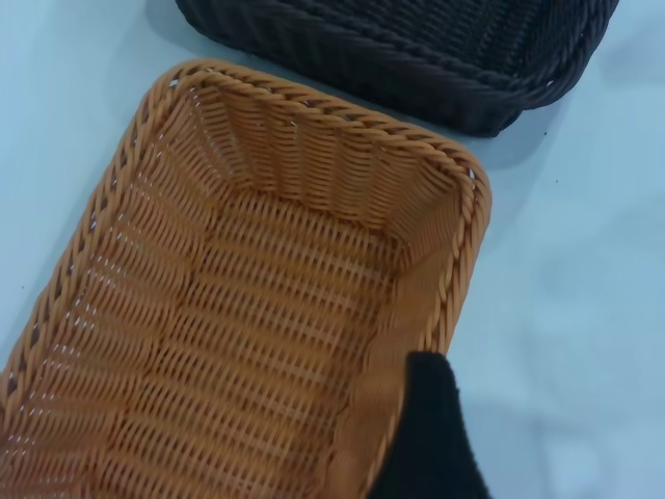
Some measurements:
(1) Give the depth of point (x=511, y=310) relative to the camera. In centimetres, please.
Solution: 38.7 centimetres
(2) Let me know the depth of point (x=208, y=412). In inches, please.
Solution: 14.7 inches
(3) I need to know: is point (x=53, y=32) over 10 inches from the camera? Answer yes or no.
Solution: yes
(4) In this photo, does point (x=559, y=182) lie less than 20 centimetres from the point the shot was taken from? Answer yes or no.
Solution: no
